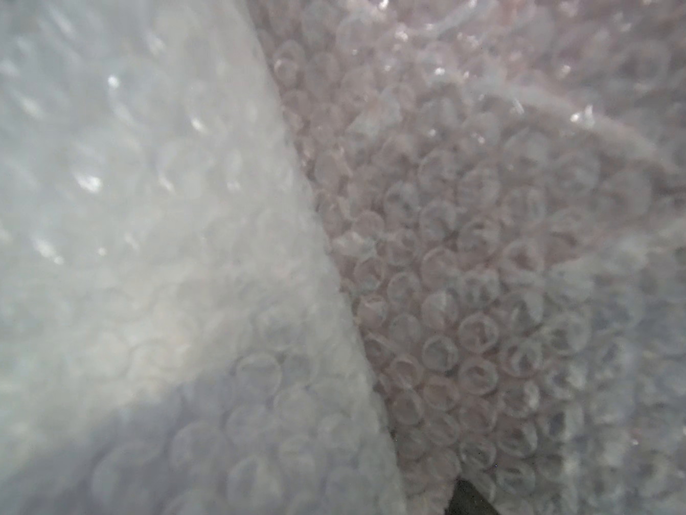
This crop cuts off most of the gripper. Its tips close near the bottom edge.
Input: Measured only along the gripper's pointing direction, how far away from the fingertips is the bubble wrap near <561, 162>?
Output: 0.7in
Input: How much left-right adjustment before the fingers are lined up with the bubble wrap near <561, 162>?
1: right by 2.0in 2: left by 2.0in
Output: 1
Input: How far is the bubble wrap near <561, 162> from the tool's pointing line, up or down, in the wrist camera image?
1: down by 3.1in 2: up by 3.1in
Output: 2
